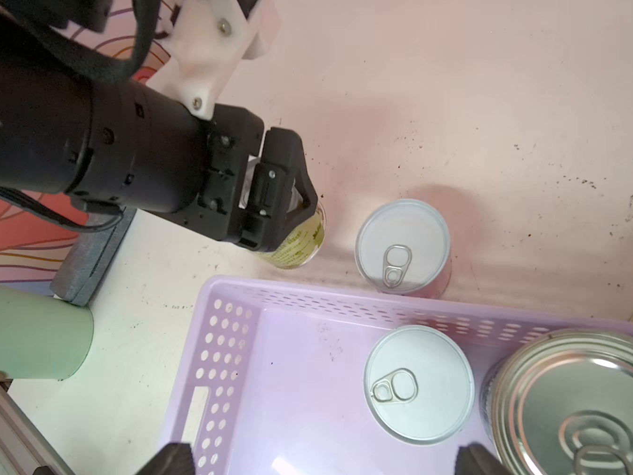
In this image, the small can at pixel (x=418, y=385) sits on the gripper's right.
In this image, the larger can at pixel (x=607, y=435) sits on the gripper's right.
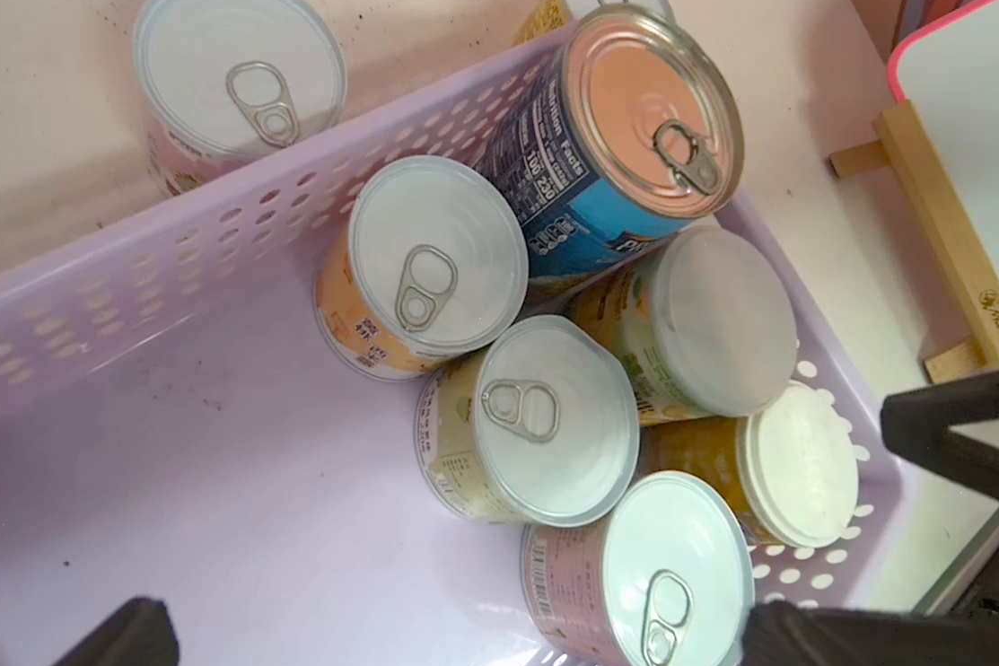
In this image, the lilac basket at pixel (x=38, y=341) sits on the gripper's left.
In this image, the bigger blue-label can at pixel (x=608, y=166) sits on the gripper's right.
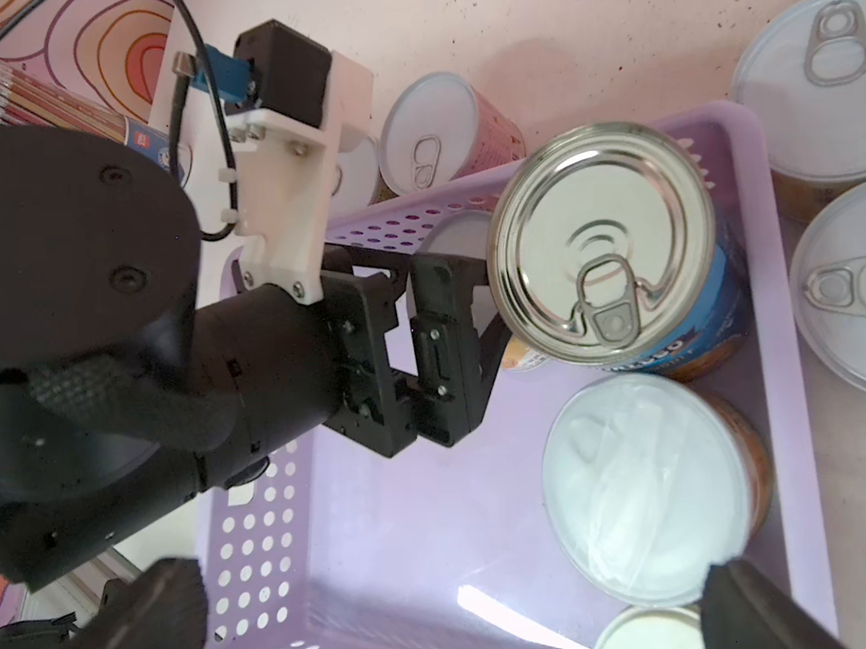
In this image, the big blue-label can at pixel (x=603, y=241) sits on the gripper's right.
